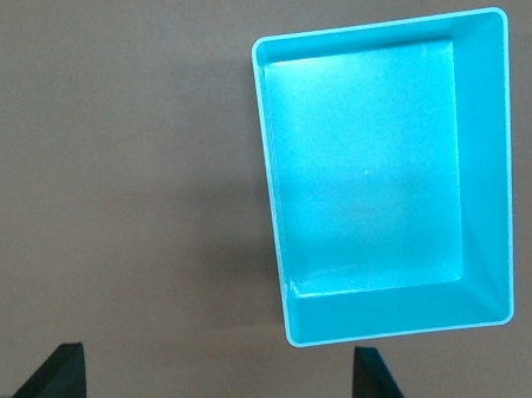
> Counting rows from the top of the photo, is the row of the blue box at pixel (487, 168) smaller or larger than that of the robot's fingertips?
smaller
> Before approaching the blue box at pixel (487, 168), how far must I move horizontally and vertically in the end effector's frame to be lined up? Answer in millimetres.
right 264 and up 47
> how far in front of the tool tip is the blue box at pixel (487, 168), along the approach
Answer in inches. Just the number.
12.9
